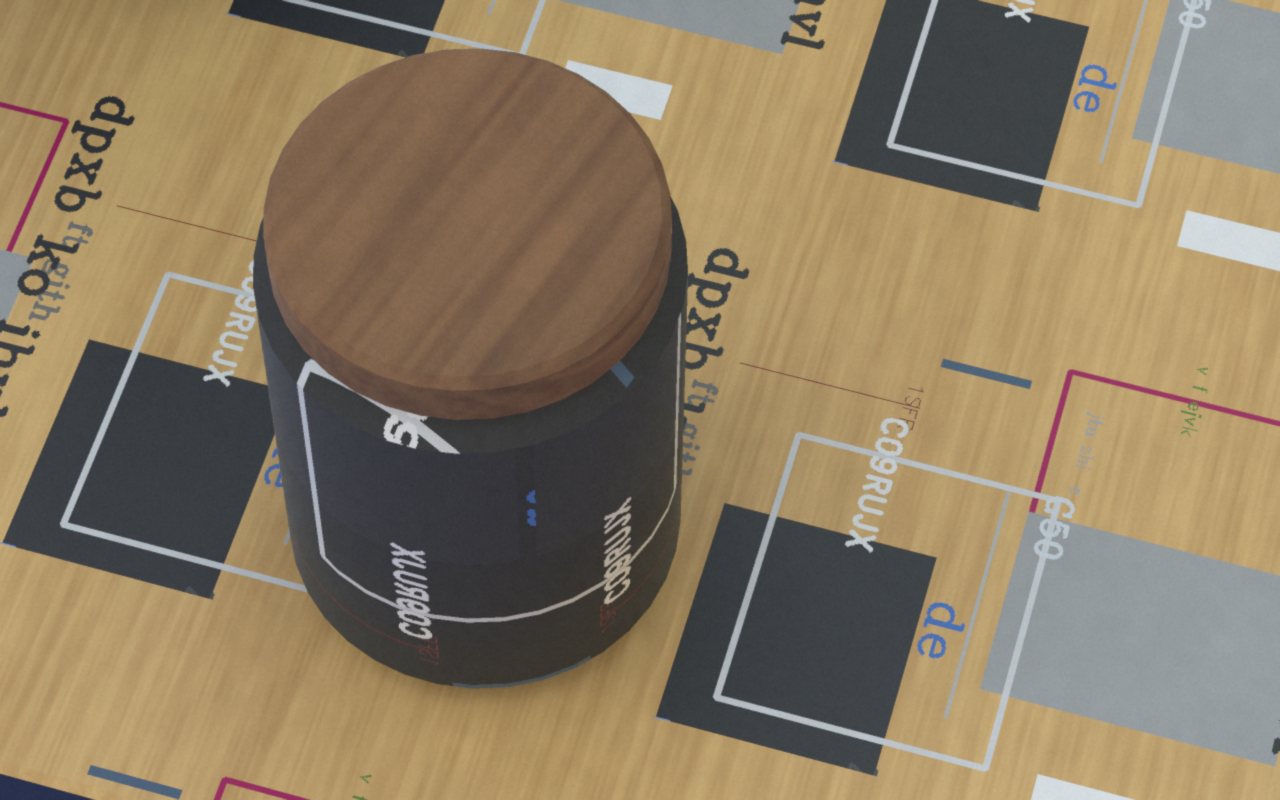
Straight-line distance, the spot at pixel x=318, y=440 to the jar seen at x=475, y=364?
A straight line from the spot at pixel x=318, y=440 to the jar seen at x=475, y=364 would be 49mm long.

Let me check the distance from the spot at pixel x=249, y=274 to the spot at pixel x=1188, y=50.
In the real scene, the spot at pixel x=249, y=274 and the spot at pixel x=1188, y=50 are separated by 232mm, point to point.

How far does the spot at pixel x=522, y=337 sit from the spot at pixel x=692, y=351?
The real-world distance between the spot at pixel x=692, y=351 and the spot at pixel x=522, y=337 is approximately 153mm.

